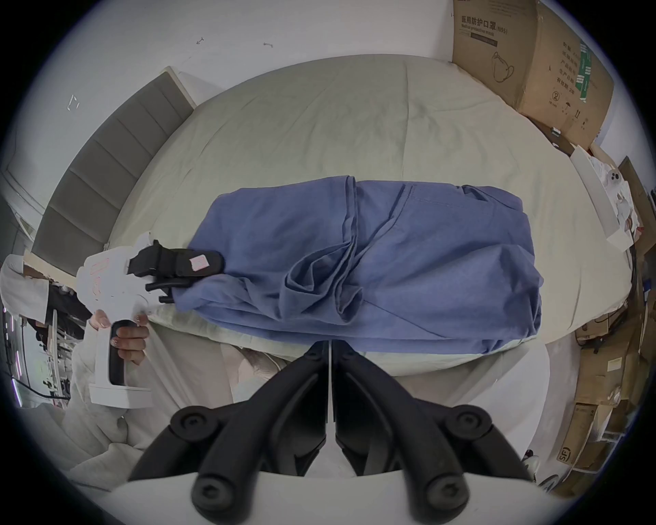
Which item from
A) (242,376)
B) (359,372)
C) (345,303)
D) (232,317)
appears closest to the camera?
(359,372)

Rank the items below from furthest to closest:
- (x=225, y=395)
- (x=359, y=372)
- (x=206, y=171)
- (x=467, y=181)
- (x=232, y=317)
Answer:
(x=206, y=171)
(x=225, y=395)
(x=467, y=181)
(x=232, y=317)
(x=359, y=372)

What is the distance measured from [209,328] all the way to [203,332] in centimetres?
1.7

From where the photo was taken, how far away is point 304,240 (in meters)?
0.213

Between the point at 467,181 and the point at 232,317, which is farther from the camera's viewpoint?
the point at 467,181

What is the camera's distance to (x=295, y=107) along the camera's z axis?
1.203ft

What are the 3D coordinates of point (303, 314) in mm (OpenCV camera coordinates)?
(-22, 45, 165)

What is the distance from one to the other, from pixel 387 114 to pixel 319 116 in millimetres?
139

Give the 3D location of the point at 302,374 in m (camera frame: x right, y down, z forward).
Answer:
(-0.010, 0.046, 0.071)

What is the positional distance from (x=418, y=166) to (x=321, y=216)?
0.524ft

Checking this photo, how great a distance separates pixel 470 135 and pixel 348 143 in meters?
0.239

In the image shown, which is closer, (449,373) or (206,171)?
(449,373)

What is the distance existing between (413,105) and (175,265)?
0.511 meters

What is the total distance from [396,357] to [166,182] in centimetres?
64.0

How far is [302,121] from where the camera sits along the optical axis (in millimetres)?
329

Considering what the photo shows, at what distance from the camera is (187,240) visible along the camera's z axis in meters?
0.278

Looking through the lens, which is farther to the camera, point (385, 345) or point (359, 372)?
point (385, 345)

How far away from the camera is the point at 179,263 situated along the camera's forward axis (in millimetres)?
186

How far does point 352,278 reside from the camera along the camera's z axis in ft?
0.551

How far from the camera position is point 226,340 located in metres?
0.212

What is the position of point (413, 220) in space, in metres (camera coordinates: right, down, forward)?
(0.081, -0.040, 0.169)

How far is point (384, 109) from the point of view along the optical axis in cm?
30.2

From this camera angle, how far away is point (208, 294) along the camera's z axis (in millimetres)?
179
